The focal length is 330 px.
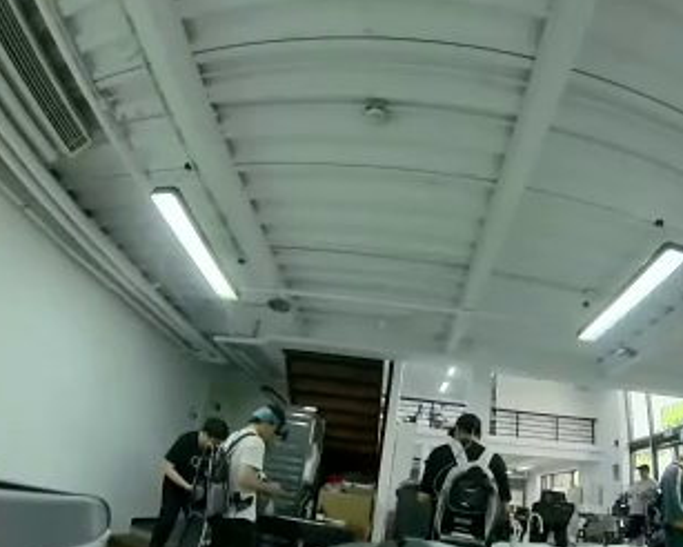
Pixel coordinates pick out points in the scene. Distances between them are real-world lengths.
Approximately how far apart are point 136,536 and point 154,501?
523 mm

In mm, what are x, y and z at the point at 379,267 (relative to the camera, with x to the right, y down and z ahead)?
(295, -49, 2682)

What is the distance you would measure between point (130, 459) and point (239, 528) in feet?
6.893

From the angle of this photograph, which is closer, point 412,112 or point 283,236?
point 412,112

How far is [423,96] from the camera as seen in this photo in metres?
1.566

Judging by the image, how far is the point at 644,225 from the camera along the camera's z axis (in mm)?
1635

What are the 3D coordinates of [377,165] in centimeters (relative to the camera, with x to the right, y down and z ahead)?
(18.9, -61.6, 195.1)

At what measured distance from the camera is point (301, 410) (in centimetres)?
336.7

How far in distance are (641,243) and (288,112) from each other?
227.4cm

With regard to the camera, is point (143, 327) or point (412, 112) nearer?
point (412, 112)

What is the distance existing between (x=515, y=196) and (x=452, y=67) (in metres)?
0.707

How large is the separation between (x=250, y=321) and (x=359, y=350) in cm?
129.4

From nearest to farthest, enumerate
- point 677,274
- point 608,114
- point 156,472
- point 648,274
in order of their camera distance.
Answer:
1. point 608,114
2. point 648,274
3. point 677,274
4. point 156,472

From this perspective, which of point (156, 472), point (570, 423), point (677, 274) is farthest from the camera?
point (570, 423)

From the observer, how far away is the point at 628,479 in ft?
10.263

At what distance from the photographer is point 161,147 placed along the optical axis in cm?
209.5

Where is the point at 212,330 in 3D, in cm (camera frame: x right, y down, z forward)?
(-150.2, 59.9, 383.4)

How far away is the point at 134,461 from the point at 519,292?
161.92 inches

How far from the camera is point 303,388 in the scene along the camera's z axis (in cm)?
412.1

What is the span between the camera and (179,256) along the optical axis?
9.958ft

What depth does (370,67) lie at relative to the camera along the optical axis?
4.974ft

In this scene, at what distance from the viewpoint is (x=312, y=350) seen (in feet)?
11.806

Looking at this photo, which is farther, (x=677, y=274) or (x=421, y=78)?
(x=677, y=274)
